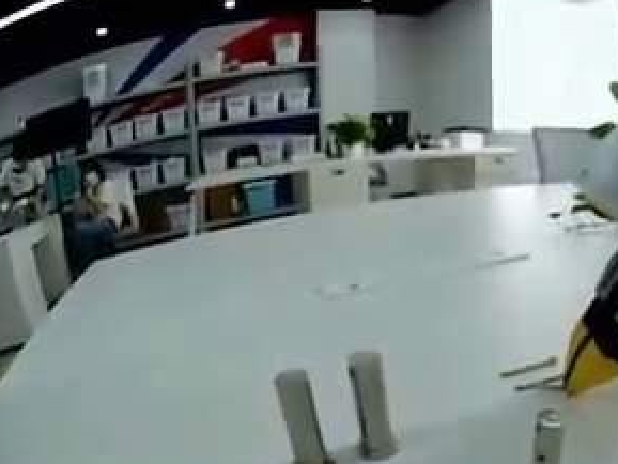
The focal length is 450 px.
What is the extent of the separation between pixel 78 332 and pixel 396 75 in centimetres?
559.8

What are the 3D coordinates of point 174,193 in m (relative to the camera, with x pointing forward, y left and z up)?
(5.118, 1.579, 0.489)

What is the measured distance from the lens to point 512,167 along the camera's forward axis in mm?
3184

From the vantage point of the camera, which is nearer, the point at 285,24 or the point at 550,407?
the point at 550,407

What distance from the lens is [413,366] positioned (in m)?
0.345

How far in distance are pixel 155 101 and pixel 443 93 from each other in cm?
344.0

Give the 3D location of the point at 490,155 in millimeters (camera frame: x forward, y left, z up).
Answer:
(3159, -1305, 609)

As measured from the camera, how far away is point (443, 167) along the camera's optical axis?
12.053 feet

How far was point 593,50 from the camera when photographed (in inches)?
110.47

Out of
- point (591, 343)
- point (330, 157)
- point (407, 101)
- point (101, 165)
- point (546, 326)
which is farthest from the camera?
point (407, 101)

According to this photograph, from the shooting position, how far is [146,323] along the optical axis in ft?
1.808

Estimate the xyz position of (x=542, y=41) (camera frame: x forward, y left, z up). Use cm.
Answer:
(339.4, -186.4, 178.9)

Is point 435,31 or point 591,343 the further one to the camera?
point 435,31

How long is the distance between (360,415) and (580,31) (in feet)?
12.382

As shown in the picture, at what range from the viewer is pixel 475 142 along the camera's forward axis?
3.695 m

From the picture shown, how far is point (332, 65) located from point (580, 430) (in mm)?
5541

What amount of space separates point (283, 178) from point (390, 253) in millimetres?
4294

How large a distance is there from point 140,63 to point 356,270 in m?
5.577

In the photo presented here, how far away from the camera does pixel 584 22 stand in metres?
2.850

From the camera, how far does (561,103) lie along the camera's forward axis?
3254mm

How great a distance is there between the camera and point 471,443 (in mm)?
240

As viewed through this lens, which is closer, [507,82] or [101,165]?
[507,82]

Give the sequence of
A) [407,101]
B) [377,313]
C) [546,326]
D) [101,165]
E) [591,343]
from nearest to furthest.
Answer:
[591,343], [546,326], [377,313], [101,165], [407,101]
